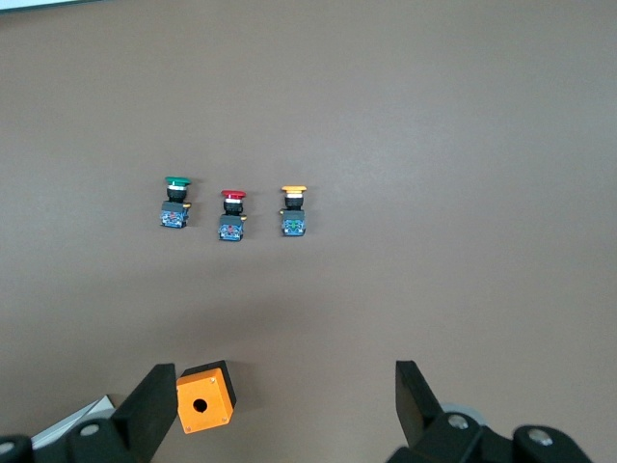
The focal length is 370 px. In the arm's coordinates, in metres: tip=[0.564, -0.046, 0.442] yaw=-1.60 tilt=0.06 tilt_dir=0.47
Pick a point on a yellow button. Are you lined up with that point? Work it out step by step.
Yellow button: pixel (292, 213)
Going straight down, the gripper lands at: (309, 252)
Error right in the image ≈ -0.025 m
Error up in the image ≈ 0.064 m
Image right, in the arm's axes = (cos(yaw), sin(yaw)) = (cos(-1.60), sin(-1.60)) = (-0.029, -1.000)
Image up, in the arm's axes = (-sin(yaw), cos(yaw)) = (1.000, -0.029)
Move = error right × image right + error up × image up = -0.025 × (-0.029, -1.000) + 0.064 × (1.000, -0.029) = (0.065, 0.023) m
Goal = tip + move = (0.564, -0.046) + (0.065, 0.023) = (0.629, -0.023) m
Length of the move = √(0.065² + 0.023²) = 0.069 m
Lined up (within 0.02 m)? 0.069 ≥ 0.02, so no
